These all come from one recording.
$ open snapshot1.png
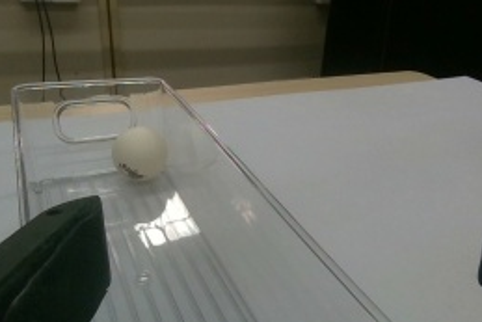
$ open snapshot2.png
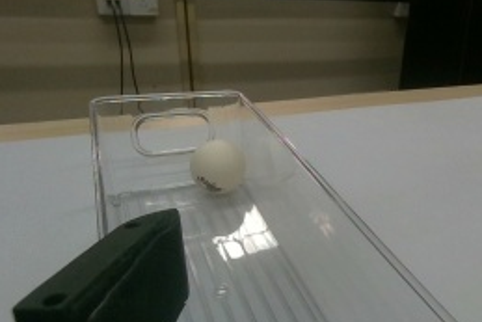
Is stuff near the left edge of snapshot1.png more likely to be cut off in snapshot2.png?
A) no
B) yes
A
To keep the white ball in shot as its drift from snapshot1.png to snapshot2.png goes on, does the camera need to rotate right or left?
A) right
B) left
A
